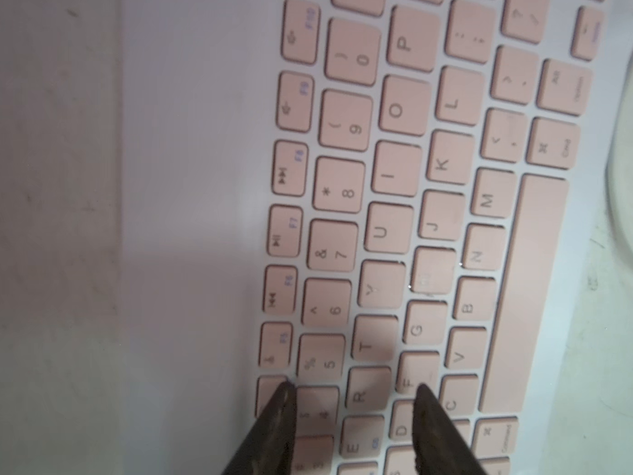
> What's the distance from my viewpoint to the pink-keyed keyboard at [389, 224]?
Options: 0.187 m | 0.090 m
0.090 m
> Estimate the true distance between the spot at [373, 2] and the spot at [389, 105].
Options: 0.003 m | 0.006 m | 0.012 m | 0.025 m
0.025 m
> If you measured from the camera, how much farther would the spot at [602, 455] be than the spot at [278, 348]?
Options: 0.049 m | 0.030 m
0.030 m
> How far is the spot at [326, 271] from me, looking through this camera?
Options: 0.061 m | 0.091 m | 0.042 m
0.091 m
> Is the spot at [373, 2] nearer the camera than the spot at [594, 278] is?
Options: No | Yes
Yes
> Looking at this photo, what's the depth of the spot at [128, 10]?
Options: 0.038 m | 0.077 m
0.077 m
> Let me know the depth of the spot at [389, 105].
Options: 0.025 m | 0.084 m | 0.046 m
0.084 m
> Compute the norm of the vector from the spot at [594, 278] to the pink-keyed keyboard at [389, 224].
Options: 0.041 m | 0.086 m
0.086 m
